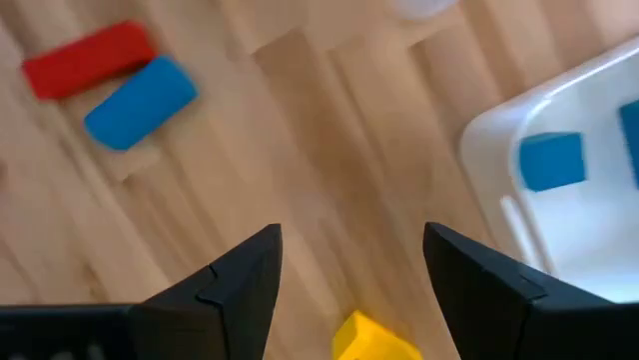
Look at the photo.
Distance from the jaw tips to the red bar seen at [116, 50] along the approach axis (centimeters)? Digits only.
11.7
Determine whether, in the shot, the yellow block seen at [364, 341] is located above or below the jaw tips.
Below.
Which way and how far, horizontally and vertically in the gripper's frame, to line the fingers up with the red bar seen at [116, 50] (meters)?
left: 0.139, then up: 0.062
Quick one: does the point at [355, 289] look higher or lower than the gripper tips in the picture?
Lower.
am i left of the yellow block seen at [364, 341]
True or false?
True.
